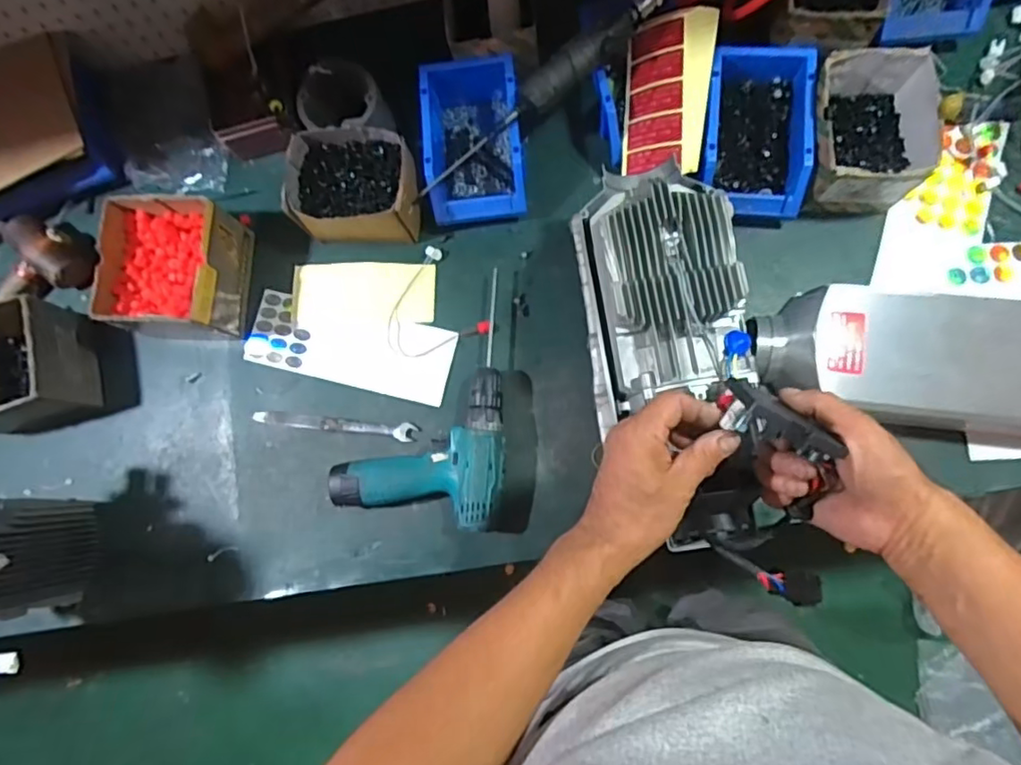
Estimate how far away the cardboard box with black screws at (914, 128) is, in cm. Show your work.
Edge pixels: (876, 47), (876, 214)
Actual size ≈ 18.9 cm
Size in pixels = 214 - 47 = 167 px
Focal length ≈ 600 px
Depth = focal length * actual size / size in pixels = 600 * 18.9 / 167 = 67.9 cm
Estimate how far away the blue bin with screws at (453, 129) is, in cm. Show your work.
Edge pixels: (465, 59), (482, 222)
Actual size ≈ 20.2 cm
Size in pixels = sqrt((482 - 465)^2 + (222 - 59)^2) = 164 px
Depth = focal length * actual size / size in pixels = 600 * 20.2 / 164 = 73.9 cm
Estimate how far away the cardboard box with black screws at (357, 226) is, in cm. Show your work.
Edge pixels: (280, 192), (418, 192)
Actual size ≈ 16.9 cm
Size in pixels = 418 - 280 = 138 px
Depth = focal length * actual size / size in pixels = 600 * 16.9 / 138 = 73.5 cm
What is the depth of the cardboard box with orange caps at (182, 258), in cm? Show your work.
Edge pixels: (96, 269), (252, 269)
Actual size ≈ 19.2 cm
Size in pixels = 252 - 96 = 156 px
Depth = focal length * actual size / size in pixels = 600 * 19.2 / 156 = 73.8 cm
